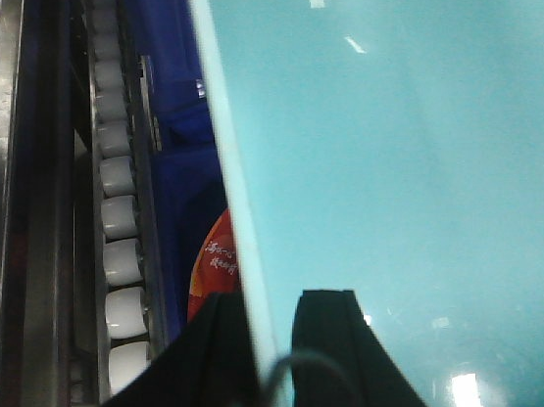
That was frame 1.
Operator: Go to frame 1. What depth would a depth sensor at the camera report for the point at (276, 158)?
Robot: The depth of the point at (276, 158) is 217mm.
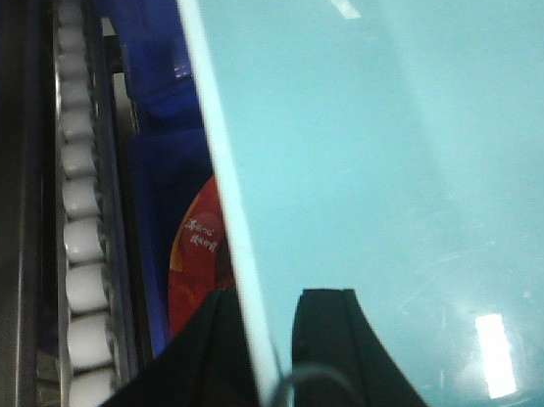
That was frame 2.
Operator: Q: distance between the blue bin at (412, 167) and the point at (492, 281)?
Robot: The distance separating the blue bin at (412, 167) and the point at (492, 281) is roughly 58mm.
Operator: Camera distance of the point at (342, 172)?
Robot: In this image, the depth of the point at (342, 172) is roughly 207mm.
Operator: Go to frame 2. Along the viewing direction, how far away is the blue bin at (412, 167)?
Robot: The estimated depth of the blue bin at (412, 167) from the camera is 211mm.
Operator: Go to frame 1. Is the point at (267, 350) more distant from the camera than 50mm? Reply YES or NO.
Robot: YES
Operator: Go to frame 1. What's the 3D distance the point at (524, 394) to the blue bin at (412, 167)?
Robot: Straight-line distance, the point at (524, 394) to the blue bin at (412, 167): 103mm.
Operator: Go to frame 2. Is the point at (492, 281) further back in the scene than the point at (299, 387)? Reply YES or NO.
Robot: YES
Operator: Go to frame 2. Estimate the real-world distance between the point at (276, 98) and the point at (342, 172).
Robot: The distance separating the point at (276, 98) and the point at (342, 172) is roughly 44mm.
